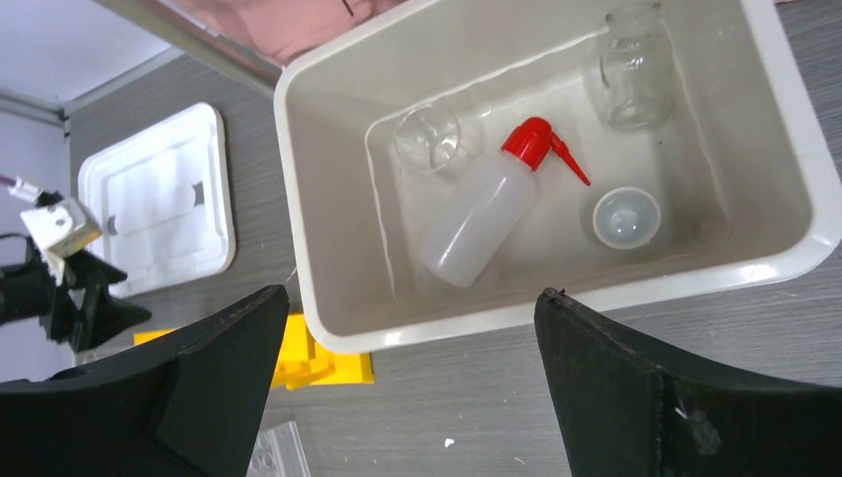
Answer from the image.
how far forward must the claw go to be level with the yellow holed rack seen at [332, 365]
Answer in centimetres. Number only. 10.2
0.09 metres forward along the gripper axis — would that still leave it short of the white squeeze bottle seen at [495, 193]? Yes.
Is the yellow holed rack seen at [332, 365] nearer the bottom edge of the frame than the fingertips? Yes.
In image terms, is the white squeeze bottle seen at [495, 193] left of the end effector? No.
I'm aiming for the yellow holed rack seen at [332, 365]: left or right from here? left
